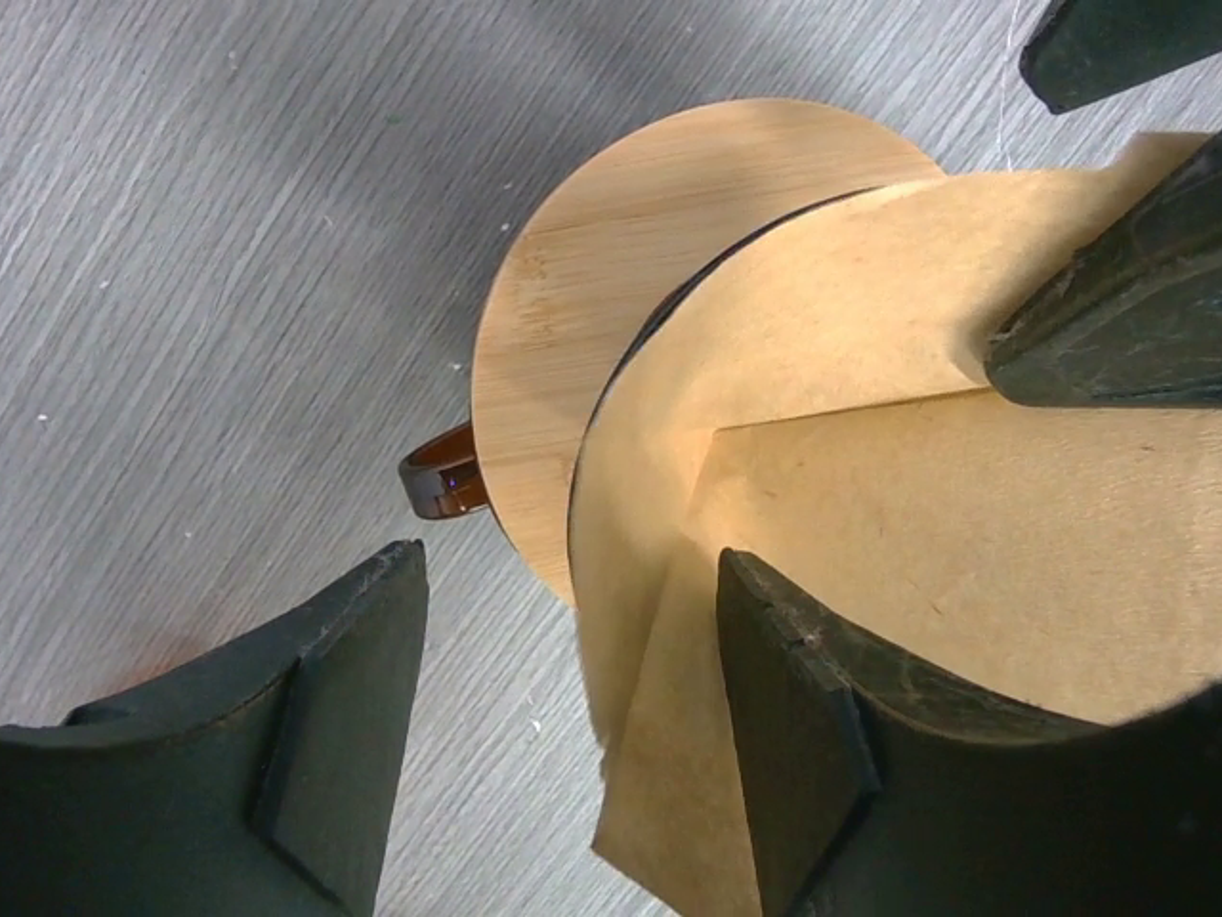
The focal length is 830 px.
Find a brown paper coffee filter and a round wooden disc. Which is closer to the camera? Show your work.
Brown paper coffee filter: pixel (1091, 553), depth ~ 13.0 cm
Round wooden disc: pixel (726, 167), depth ~ 16.1 cm
Compare the depths: 13.0 < 16.1
Answer: brown paper coffee filter
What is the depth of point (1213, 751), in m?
0.037
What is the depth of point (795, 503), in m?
0.143
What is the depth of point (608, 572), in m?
0.117
